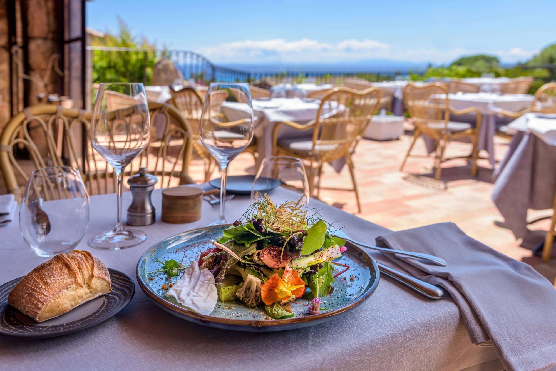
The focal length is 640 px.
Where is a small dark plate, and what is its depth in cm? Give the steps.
Position in the image: (245, 184)
Edges: (209, 184), (279, 184)
Size in pixels = 279 − 209 = 70 px
True size ≈ 12.6 cm
Depth = focal length × true size / size in pixels = 640 × 12.6 / 70 = 115.2 cm
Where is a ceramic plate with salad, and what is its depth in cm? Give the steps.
Position in the image: (258, 271)
Edges: (138, 276), (377, 268)
Size in pixels = √((377 − 138)² + (276 − 268)²) = 239 px
True size ≈ 25.5 cm
Depth = focal length × true size / size in pixels = 640 × 25.5 / 239 = 68.3 cm
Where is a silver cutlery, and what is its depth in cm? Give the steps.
Position in the image: (394, 251)
Edges: (333, 234), (446, 264)
Size in pixels = √((446 − 333)² + (264 − 234)²) = 117 px
True size ≈ 14.7 cm
Depth = focal length × true size / size in pixels = 640 × 14.7 / 117 = 80.4 cm
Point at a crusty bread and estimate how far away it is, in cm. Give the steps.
Position in the image: (60, 285)
Edges: (11, 304), (105, 268)
Size in pixels = √((105 − 11)² + (304 − 268)²) = 101 px
True size ≈ 10.3 cm
Depth = focal length × true size / size in pixels = 640 × 10.3 / 101 = 65.3 cm
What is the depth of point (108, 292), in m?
0.686
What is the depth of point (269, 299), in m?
0.642
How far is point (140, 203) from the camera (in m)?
0.955
